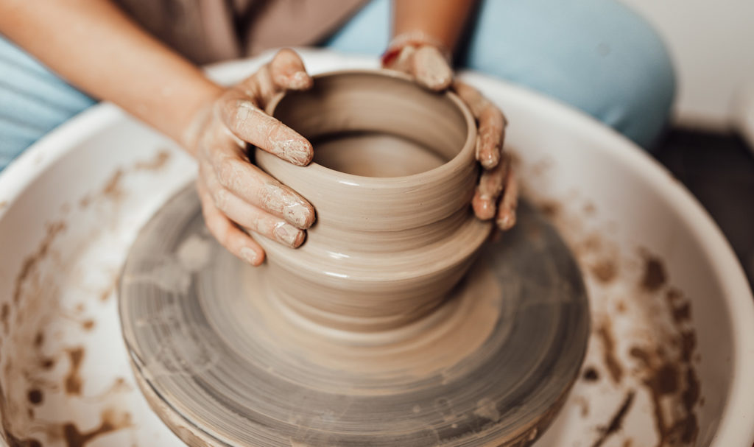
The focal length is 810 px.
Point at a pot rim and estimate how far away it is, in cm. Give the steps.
Pixel: (400, 179)
Opposite edges: (255, 147), (476, 146)
Span in pixels = sqrt((476 - 255)**2 + (147 - 146)**2) = 221 px
Actual span ~ 12.4 cm
Distance = focal length * actual span / span in pixels = 810 * 12.4 / 221 = 45.4 cm
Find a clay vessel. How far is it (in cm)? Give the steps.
Pixel: (378, 206)
Opposite edges: (359, 331), (391, 73)
Span in pixels = sqrt((391 - 359)**2 + (331 - 73)**2) = 260 px
Actual span ~ 15.7 cm
Distance = focal length * actual span / span in pixels = 810 * 15.7 / 260 = 48.9 cm
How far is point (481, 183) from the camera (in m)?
0.508
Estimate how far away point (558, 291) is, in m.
0.574
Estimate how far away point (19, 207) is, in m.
0.556
